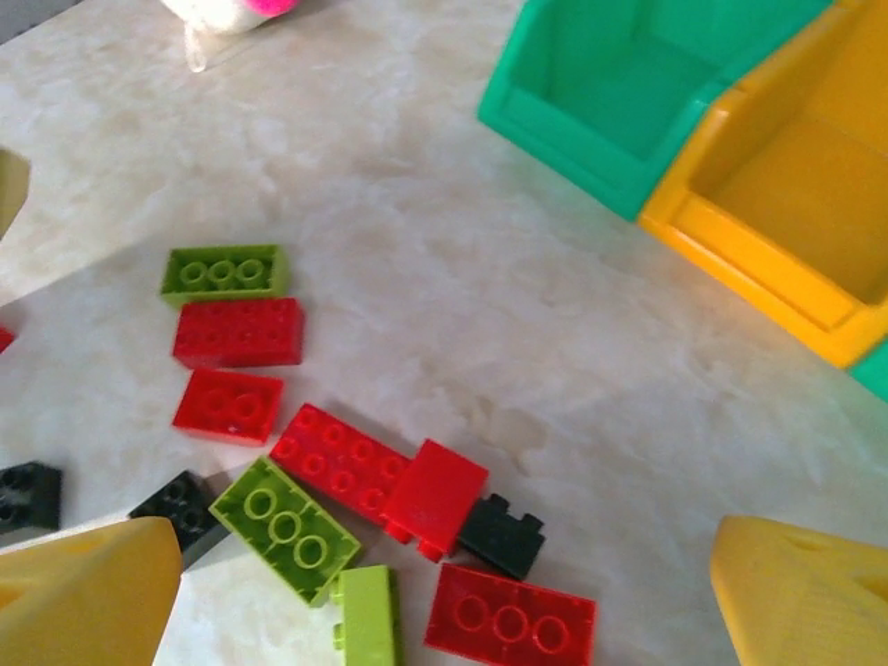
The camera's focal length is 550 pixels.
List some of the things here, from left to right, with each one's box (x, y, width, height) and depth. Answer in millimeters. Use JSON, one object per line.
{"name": "black toy brick", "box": [0, 462, 62, 85], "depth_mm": 253}
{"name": "black toy brick", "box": [129, 470, 99, 100], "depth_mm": 246}
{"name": "green toy brick", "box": [161, 246, 128, 62], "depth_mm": 307}
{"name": "red toy brick", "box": [172, 298, 132, 71], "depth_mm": 284}
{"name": "red toy brick", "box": [173, 369, 111, 78], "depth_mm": 263}
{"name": "green toy brick", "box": [210, 456, 151, 150], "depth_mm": 237}
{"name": "red toy brick", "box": [269, 404, 140, 120], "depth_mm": 251}
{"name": "green toy brick", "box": [330, 565, 72, 101], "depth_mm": 207}
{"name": "red toy brick", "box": [382, 440, 106, 122], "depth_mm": 228}
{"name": "red toy brick", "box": [425, 565, 172, 101], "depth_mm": 218}
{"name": "black toy brick", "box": [458, 494, 87, 86], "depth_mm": 219}
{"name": "green plastic bin", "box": [479, 0, 351, 219], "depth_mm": 369}
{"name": "yellow plastic bin", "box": [640, 0, 248, 368], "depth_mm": 323}
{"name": "green toy brick", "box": [851, 340, 37, 61], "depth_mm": 241}

